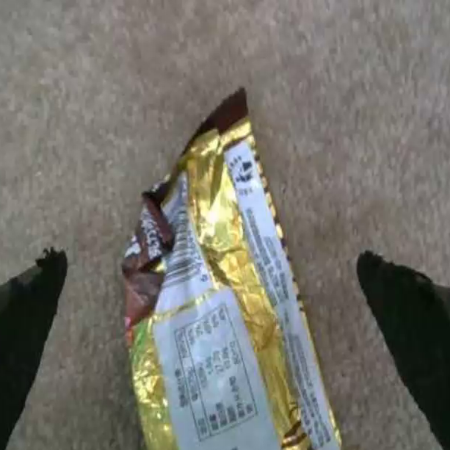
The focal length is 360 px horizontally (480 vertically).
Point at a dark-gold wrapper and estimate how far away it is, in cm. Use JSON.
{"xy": [220, 330], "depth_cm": 13.0}
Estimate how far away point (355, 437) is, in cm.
14.5
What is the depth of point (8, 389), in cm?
8.8
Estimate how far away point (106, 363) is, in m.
0.150
